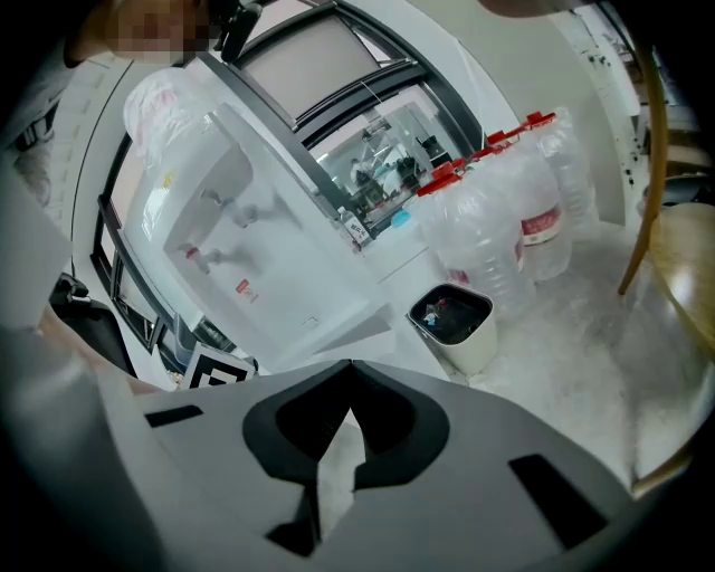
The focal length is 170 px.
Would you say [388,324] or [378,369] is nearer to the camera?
[378,369]

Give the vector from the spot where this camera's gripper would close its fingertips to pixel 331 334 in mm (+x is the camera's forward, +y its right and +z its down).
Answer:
(180, -34, 41)

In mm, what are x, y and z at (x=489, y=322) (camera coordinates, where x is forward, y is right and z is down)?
(337, 326, 99)

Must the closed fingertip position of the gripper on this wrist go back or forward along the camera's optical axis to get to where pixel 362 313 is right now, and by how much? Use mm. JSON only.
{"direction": "forward", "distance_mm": 171}

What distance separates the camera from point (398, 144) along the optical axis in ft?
3.059

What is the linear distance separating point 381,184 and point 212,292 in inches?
43.40

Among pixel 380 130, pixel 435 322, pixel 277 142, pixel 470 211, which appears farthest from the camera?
pixel 380 130

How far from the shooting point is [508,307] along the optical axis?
41.6 cm

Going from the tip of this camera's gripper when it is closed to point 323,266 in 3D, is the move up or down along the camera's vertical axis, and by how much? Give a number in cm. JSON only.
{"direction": "up", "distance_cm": 7.8}

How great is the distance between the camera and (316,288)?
290mm

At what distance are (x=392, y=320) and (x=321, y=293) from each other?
0.154 metres

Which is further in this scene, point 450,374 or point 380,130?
point 380,130

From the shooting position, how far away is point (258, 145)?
0.606 ft

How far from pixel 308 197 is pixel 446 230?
1.209 ft

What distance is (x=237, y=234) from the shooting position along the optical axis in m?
0.252

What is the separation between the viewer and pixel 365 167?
0.951 meters

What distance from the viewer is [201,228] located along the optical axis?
0.768ft

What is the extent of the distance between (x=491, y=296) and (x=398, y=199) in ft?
2.867

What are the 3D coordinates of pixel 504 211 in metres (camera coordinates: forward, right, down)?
(0.341, 0.397, -0.185)

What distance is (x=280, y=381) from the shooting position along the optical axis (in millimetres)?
69

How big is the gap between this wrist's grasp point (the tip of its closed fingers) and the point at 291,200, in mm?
218

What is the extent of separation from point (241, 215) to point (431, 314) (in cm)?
56.8

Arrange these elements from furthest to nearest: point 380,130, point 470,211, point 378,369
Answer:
point 380,130 → point 470,211 → point 378,369

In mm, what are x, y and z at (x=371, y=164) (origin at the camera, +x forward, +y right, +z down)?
(953, 107, -748)

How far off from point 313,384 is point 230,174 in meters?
0.307

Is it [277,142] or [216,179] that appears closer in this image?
[216,179]

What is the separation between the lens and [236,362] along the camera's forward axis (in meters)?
0.138
